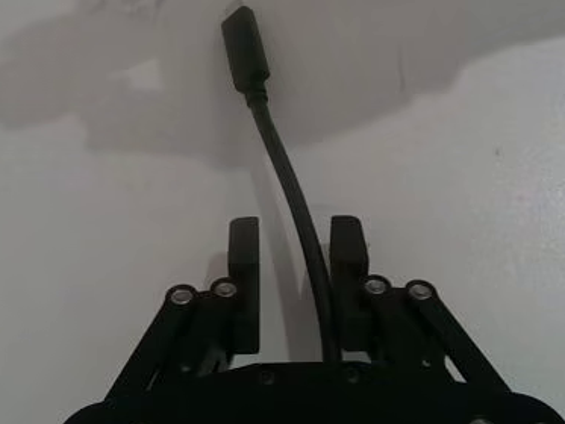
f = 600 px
What depth would a depth sensor at the camera report for the surface at x=182, y=67? Answer in metres. -> about 0.213 meters
Can you see a slim plug? (yes/no) -> yes
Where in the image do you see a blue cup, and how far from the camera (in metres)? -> I'd need a view that shows the blue cup, and this one doesn't.
